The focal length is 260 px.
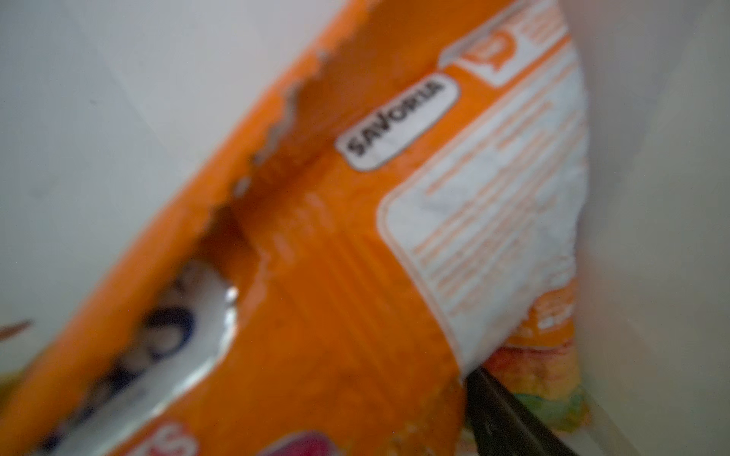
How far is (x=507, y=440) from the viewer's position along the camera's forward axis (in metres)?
0.069

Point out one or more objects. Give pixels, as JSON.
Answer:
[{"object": "bag", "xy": [335, 276]}]

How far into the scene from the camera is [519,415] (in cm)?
6.7

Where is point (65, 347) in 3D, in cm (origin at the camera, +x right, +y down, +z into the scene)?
(-5.4, 2.0, 4.6)

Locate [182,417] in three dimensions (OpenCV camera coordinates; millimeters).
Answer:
(-33, 32, 47)

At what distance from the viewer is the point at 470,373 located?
83mm

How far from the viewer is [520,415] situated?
0.222ft

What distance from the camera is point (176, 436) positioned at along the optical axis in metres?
0.046

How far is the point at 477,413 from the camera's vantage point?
8.4 cm

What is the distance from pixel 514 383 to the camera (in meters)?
0.095

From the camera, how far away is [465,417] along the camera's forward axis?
8.7cm
